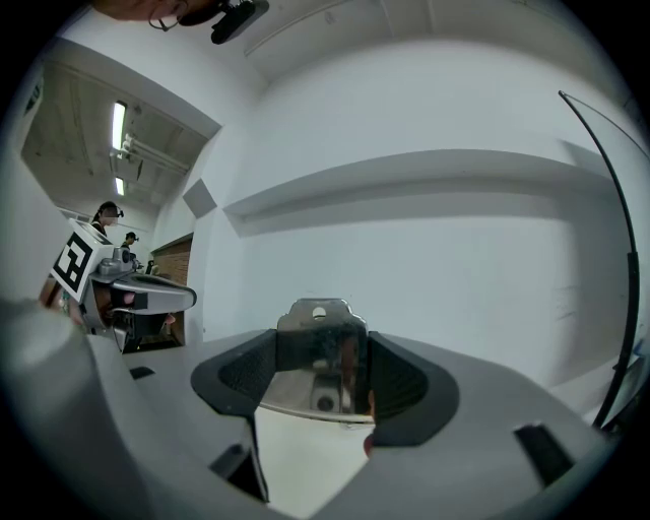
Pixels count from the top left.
> At what distance from the camera does the surface at [411, 314] appear?
465 mm
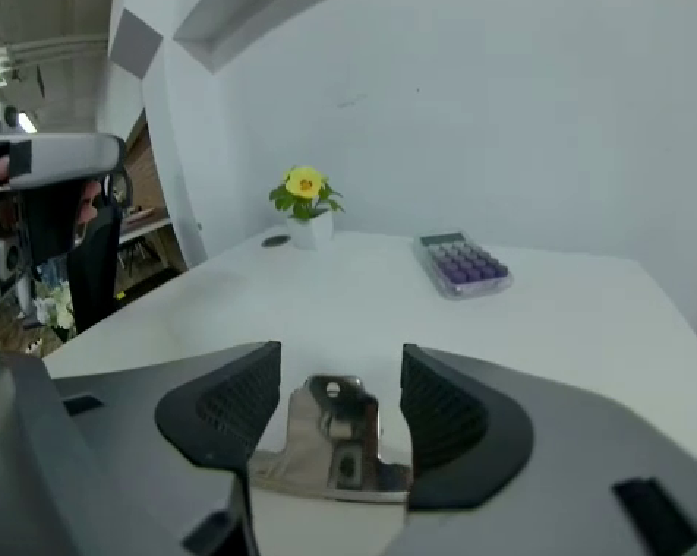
> At what distance from the camera does the surface at [420, 170] appear?
438 mm
